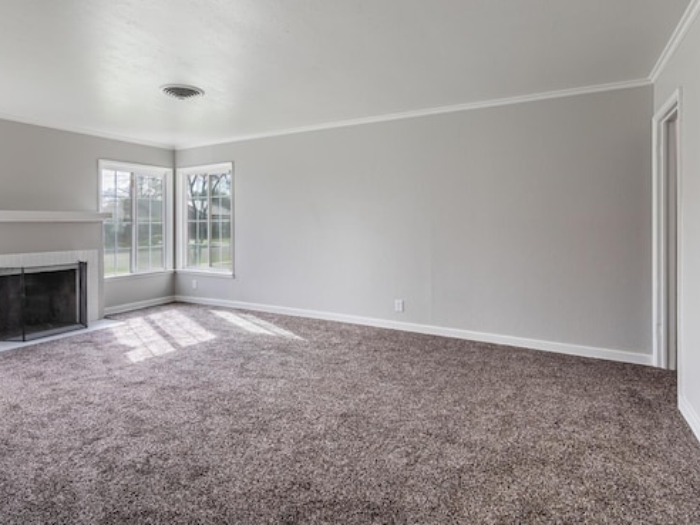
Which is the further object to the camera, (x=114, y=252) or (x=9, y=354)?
(x=114, y=252)

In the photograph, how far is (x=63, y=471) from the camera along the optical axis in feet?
7.06

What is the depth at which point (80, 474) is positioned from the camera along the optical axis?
6.99ft

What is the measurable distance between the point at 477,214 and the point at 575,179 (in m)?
0.90

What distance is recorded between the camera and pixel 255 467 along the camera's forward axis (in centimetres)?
224

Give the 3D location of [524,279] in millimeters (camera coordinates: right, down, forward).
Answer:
(1640, 161, 4543)

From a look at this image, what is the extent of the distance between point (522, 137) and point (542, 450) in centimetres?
298

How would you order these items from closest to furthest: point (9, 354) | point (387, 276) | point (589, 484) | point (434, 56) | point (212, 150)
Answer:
point (589, 484), point (434, 56), point (9, 354), point (387, 276), point (212, 150)

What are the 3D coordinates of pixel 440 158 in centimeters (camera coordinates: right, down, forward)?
(92, -107, 489)

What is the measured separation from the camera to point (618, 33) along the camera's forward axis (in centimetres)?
308

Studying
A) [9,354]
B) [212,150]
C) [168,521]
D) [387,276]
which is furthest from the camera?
[212,150]

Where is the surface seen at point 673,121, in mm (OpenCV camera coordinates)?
(2461, -1076, 3729)

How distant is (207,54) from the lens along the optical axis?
3.24m

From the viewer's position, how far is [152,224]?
6.63 meters

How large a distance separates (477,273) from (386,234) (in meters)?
1.08

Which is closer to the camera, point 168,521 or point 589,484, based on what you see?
point 168,521

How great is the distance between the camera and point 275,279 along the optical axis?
6054 millimetres

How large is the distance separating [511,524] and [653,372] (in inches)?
105

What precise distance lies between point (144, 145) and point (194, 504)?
5.62 metres

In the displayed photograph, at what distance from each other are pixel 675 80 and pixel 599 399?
217 cm

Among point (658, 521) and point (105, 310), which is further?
point (105, 310)

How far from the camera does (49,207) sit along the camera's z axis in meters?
5.18

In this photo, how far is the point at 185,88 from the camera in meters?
3.98
